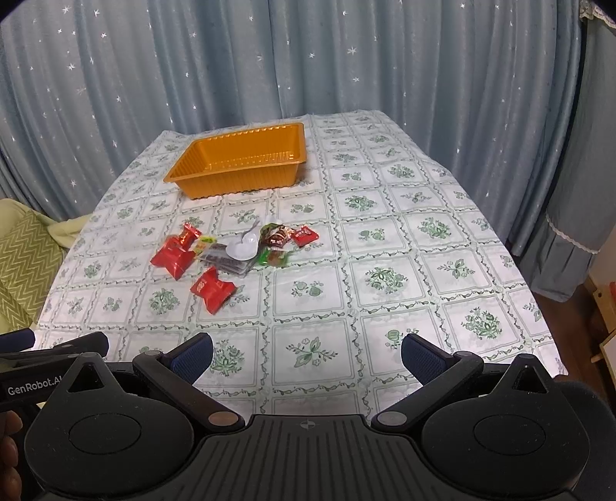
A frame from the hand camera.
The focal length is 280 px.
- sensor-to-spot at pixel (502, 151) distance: 1019 mm
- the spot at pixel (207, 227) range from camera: 477 mm
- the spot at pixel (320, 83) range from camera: 835 mm
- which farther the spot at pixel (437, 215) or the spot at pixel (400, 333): the spot at pixel (437, 215)
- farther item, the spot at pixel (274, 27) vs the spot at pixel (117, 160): the spot at pixel (117, 160)
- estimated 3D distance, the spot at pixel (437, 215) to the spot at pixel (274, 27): 739 mm
